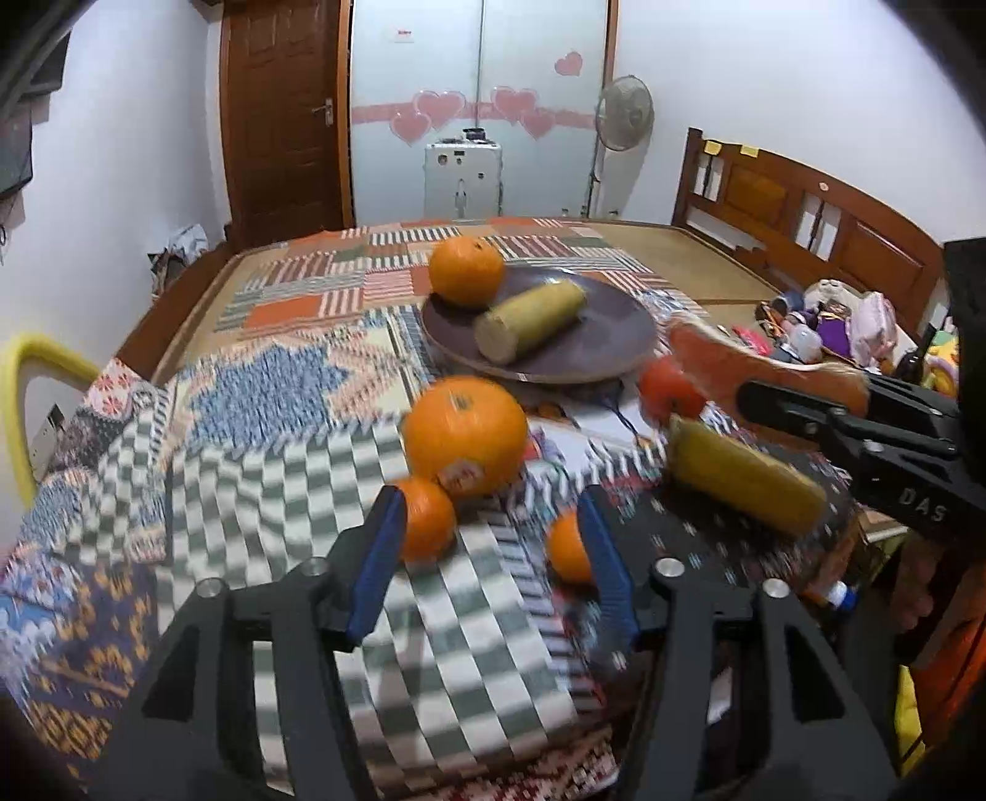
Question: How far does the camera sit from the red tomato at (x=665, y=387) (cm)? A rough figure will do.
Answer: 22 cm from the camera.

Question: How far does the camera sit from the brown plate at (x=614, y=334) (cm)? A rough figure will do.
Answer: 30 cm from the camera.

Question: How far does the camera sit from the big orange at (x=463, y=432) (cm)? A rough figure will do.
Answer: 17 cm from the camera.

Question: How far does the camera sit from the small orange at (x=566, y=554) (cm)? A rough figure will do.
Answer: 14 cm from the camera.

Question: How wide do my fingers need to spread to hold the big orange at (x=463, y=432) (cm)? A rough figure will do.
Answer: Around 6 cm across.

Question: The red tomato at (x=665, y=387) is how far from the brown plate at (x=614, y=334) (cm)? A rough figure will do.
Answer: Just about 9 cm.

